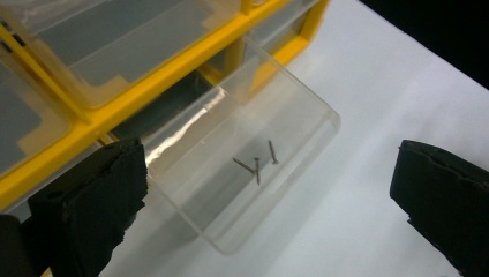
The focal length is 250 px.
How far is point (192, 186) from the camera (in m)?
0.240
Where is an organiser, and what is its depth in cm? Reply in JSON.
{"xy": [231, 152], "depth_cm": 25.9}
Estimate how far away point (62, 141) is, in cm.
12.3
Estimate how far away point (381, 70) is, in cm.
33.2
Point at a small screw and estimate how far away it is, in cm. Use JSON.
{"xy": [270, 144], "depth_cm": 26.9}
